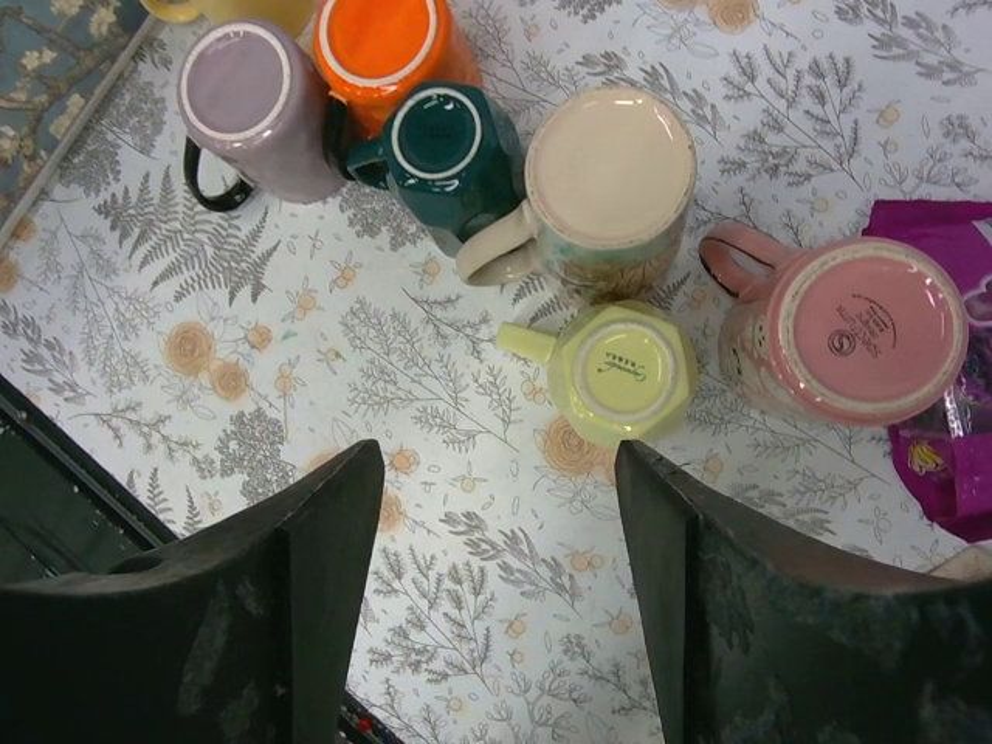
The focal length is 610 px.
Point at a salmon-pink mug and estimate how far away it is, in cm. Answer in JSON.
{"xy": [845, 332], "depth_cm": 27.1}
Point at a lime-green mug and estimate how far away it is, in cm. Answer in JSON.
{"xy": [622, 363], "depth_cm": 29.0}
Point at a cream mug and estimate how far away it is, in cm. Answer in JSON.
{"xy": [611, 161], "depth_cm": 26.4}
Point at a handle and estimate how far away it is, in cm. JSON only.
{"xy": [493, 256], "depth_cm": 33.3}
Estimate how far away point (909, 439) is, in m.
0.350
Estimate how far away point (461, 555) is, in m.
0.409
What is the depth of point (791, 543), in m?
0.083
